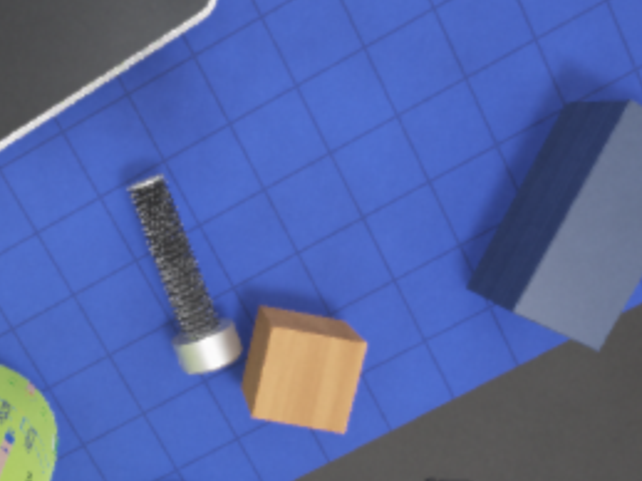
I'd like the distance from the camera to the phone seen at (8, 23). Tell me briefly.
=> It's about 283 mm away.
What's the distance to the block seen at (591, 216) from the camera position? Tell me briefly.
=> I'd say 301 mm.
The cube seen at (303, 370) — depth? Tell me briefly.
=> The cube seen at (303, 370) sits about 297 mm away.
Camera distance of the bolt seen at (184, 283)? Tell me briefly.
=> 300 mm from the camera.
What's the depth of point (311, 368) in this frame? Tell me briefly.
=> Looks like 297 mm.
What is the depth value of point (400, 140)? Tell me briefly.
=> It's roughly 328 mm from the lens.
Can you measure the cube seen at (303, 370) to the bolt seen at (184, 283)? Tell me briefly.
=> roughly 53 mm
